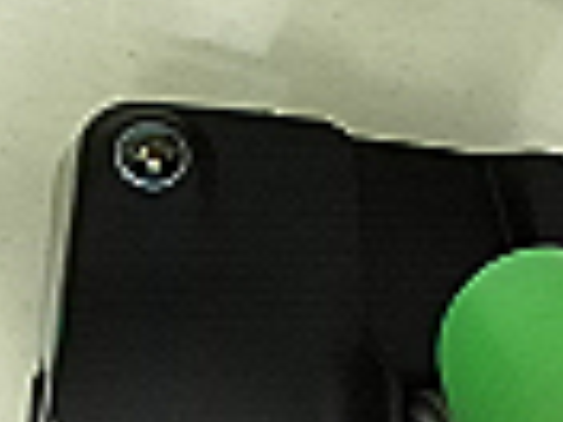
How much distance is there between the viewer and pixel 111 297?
0.430 meters

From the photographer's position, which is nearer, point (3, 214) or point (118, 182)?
point (118, 182)

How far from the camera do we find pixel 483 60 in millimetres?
957

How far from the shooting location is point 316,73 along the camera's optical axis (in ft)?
2.872

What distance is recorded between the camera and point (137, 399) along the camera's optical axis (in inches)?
16.19

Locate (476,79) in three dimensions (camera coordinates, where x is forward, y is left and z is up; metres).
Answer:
(0.946, -0.330, 0.223)

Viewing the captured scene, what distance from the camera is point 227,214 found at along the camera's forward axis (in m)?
0.466

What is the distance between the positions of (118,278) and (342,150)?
210 millimetres

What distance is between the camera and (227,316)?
43.9cm

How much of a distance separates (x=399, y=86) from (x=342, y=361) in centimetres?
58.1

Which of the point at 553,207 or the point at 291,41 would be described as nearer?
the point at 553,207

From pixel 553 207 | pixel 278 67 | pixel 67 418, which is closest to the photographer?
pixel 67 418

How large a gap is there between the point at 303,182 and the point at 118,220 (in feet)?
0.480

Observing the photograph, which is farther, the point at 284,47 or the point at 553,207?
the point at 284,47

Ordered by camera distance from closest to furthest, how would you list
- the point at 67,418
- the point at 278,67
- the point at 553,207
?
the point at 67,418
the point at 553,207
the point at 278,67

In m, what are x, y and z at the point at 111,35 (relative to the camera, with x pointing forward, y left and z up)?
(0.807, 0.218, 0.232)

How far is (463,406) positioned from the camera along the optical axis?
154 mm

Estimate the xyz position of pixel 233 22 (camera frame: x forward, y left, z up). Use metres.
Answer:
(0.859, 0.066, 0.273)

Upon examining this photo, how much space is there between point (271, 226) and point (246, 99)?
401 millimetres

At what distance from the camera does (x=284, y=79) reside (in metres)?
0.858

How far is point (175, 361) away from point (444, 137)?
62.5cm

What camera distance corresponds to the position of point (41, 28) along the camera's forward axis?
0.786 m

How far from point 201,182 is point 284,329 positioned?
0.132 metres
